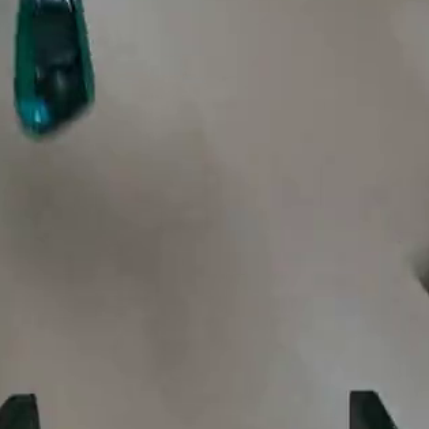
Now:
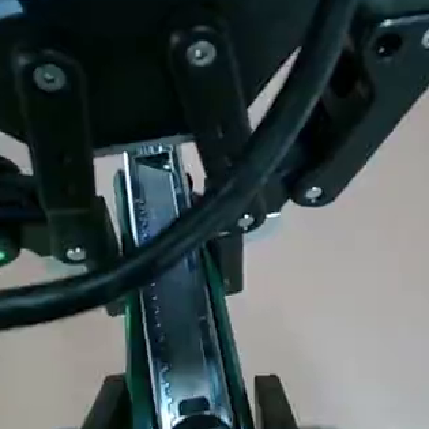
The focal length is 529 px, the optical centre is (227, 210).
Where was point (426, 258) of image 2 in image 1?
[317, 122]
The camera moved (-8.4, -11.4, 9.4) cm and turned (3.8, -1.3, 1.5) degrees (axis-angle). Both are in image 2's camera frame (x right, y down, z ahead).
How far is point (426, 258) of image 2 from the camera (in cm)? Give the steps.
Same point in image 1: (317, 122)
Lens distortion: small
Without the rotation = (317, 122) rotated by (-3.8, 1.3, -1.5) degrees = (327, 155)
Parallax in y = 155 - 258 = -103 px
Pixels from centre = 155 - 210 = -55 px
Depth = (focal length × move down - pixels from centre × move ahead) / parallax = (529 × (-11.4) - (-55) × 9.4) / (-103) = (-6030.6 - (-517)) / (-103) = -5513.6 / (-103) = 53.5 cm
